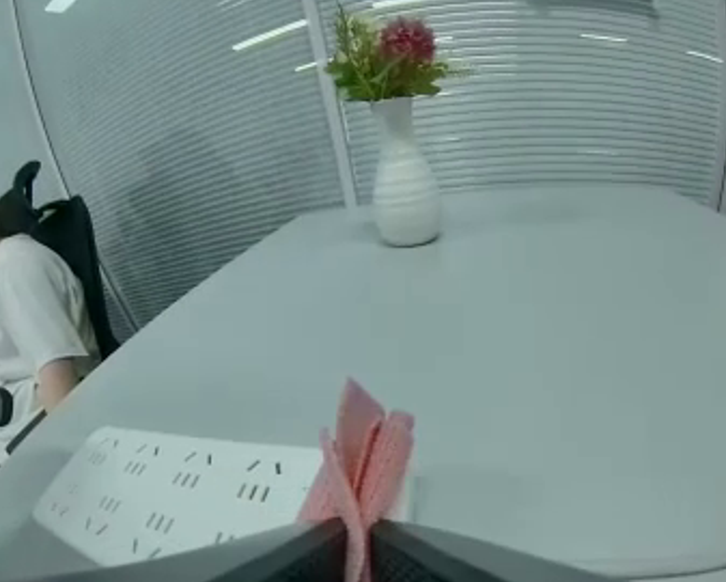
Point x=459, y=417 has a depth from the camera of 0.18 meters.
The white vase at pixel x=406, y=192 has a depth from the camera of 0.46 meters.
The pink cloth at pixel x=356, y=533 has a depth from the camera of 0.08 meters.
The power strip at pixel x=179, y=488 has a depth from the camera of 0.14 meters.
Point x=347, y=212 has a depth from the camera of 0.86 meters.
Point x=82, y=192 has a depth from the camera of 1.13 meters.
